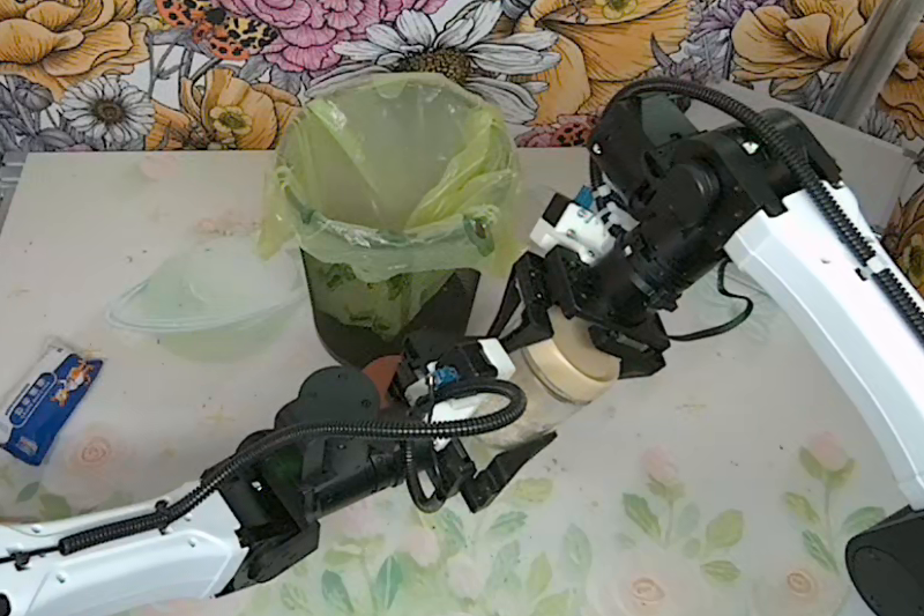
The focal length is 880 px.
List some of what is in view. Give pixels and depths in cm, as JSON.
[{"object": "blue snack packet", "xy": [32, 414], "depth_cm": 94.8}, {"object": "green plastic bin liner", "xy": [381, 176], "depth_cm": 93.4}]
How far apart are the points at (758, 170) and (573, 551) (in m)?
0.513
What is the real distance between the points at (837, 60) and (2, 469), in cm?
114.5
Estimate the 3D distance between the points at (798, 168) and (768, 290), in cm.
7.6
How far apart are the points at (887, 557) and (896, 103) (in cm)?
80.9
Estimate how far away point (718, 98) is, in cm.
54.7
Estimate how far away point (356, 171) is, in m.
0.947
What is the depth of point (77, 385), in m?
0.975
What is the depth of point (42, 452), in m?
0.936
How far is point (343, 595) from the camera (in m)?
0.856
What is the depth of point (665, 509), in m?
0.913
